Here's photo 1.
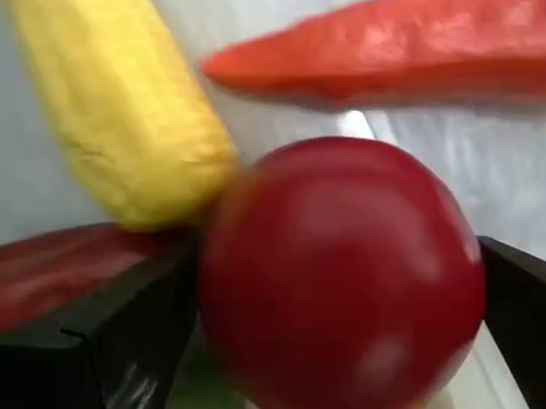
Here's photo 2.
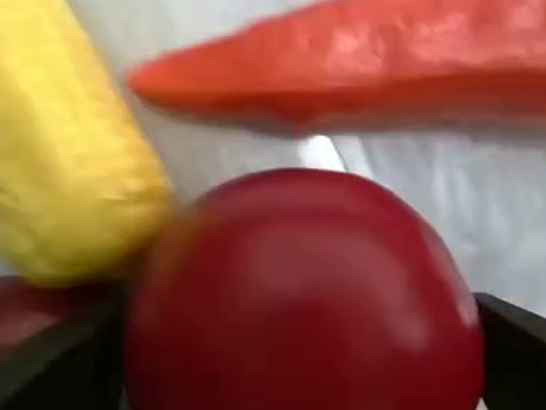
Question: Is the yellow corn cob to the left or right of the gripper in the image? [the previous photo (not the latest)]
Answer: Left.

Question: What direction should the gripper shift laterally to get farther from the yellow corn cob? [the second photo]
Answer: Right.

